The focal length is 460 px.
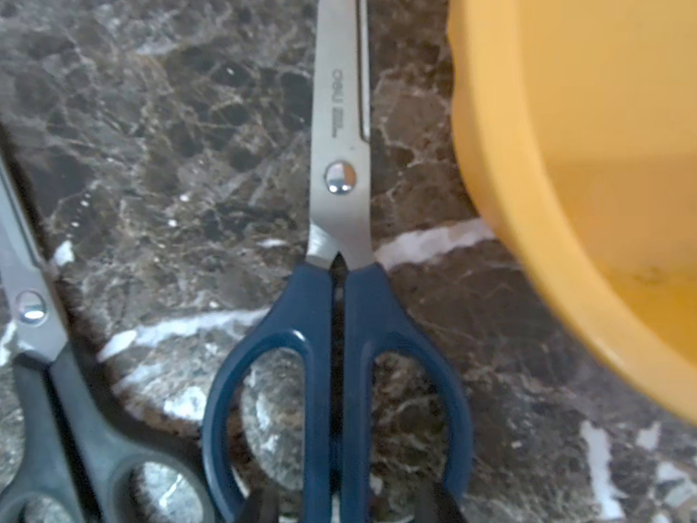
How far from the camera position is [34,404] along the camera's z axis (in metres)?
0.117

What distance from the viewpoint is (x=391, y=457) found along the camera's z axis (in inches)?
4.90

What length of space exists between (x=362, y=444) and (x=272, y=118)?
80mm

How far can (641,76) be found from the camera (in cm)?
11.2

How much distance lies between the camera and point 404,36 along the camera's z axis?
11.2cm

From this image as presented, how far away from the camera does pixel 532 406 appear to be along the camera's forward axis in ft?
0.401

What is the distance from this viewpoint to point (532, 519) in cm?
12.6

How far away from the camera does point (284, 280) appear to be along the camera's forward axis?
12.0 cm

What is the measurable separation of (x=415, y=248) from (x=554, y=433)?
0.060 metres

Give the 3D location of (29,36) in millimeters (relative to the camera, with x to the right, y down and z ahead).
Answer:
(-82, -54, 114)

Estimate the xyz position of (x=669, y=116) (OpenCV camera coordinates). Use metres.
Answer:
(0.079, -0.033, 0.113)

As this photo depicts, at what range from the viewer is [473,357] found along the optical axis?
12.1cm

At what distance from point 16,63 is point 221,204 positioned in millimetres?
62

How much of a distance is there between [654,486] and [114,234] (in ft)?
0.515

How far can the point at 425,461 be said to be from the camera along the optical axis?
124mm

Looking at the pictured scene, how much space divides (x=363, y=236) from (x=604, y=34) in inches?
2.91

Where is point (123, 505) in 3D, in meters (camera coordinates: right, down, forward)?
(-0.061, 0.062, 0.123)

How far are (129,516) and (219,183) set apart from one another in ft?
0.289
